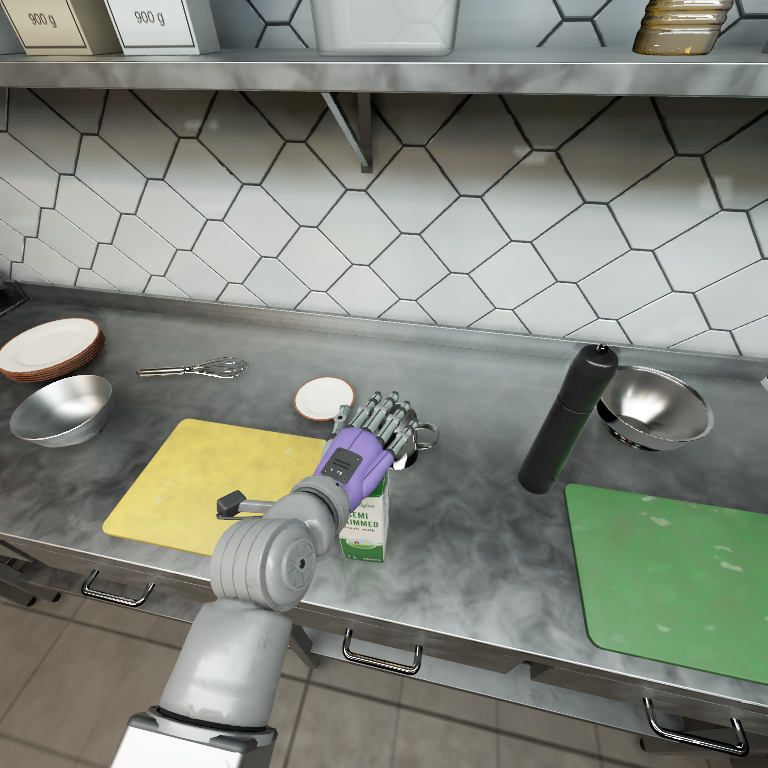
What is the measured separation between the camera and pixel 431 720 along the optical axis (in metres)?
1.135

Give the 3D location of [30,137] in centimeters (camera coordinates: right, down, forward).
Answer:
(-80.7, -56.3, 84.4)

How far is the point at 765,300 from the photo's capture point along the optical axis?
2.555ft

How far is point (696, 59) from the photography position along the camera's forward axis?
391 millimetres

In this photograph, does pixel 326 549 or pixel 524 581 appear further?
pixel 524 581

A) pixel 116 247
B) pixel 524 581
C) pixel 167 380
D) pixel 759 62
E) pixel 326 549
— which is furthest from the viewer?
pixel 116 247

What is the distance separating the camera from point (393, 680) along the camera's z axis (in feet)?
3.953

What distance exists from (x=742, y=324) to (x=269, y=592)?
42.50 inches

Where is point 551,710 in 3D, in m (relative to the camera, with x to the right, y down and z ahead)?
(0.446, 0.869, 0.984)

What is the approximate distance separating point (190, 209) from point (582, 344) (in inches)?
39.85

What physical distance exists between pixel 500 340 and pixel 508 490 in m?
0.413

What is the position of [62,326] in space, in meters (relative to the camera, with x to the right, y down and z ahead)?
(-0.890, -0.159, 1.023)

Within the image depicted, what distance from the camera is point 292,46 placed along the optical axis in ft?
2.104

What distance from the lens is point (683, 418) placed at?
2.462ft

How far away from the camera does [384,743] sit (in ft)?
3.610

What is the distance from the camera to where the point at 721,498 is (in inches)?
26.76

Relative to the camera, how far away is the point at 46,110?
2.612ft

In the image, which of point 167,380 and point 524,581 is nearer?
point 524,581

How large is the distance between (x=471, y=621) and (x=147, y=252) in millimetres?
1141

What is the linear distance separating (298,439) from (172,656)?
1088 mm

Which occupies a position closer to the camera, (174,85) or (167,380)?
(174,85)

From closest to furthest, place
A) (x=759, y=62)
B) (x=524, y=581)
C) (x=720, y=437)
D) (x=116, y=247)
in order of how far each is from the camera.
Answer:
(x=759, y=62)
(x=524, y=581)
(x=720, y=437)
(x=116, y=247)

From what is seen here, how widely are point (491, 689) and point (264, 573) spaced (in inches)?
42.98
